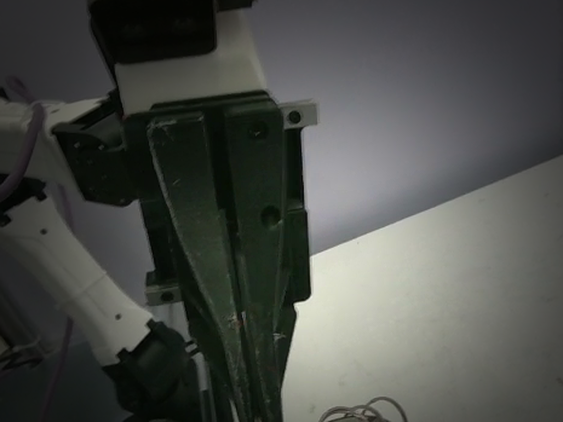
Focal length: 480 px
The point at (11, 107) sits 38 centimeters from the camera.
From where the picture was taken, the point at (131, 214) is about 78 centimeters away.
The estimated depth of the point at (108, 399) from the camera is 66 centimeters.
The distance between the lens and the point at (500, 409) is 48 centimeters.
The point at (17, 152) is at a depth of 38 centimeters.
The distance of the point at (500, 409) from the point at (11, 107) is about 54 centimeters.
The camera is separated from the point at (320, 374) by 60 centimeters.
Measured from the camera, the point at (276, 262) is 17 centimeters away.
